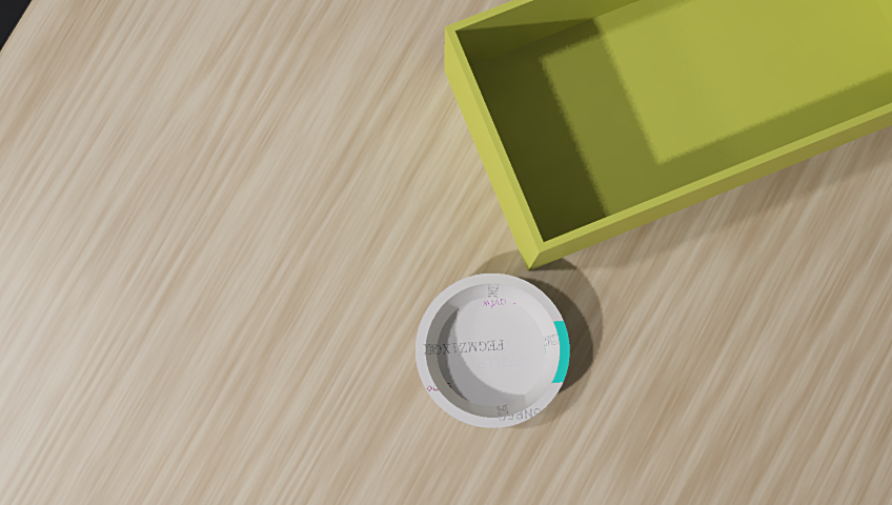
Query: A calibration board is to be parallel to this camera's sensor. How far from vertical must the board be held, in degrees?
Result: 82
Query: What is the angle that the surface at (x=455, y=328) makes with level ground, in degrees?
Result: 0
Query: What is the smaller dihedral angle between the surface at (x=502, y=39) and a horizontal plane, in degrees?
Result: 90
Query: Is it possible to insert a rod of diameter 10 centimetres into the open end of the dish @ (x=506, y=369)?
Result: no
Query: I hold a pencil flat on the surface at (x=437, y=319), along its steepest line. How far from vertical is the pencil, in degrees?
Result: 19
